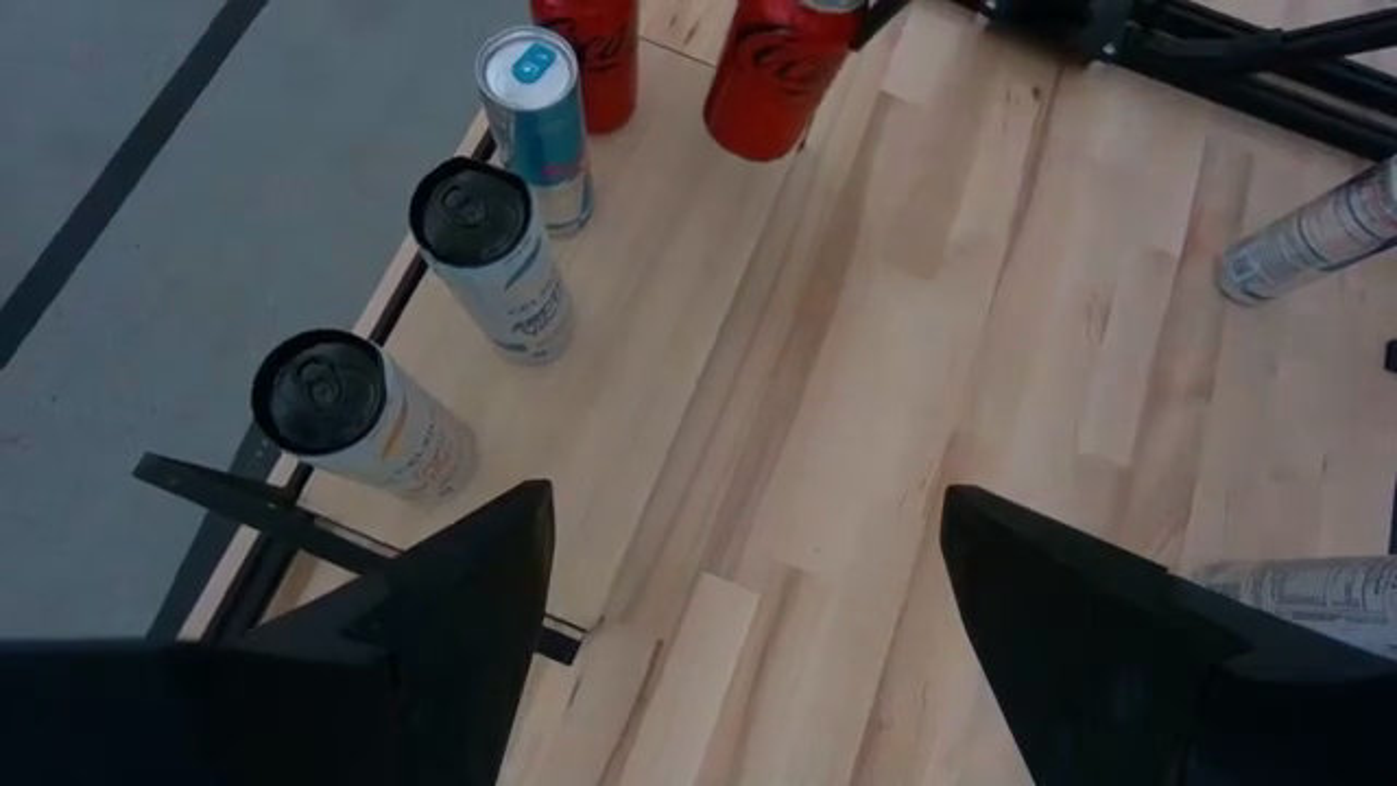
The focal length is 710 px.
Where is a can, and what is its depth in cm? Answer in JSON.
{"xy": [527, 64], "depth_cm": 36.4}
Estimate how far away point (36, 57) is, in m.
1.436
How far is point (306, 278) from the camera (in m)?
1.353
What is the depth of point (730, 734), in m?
0.451
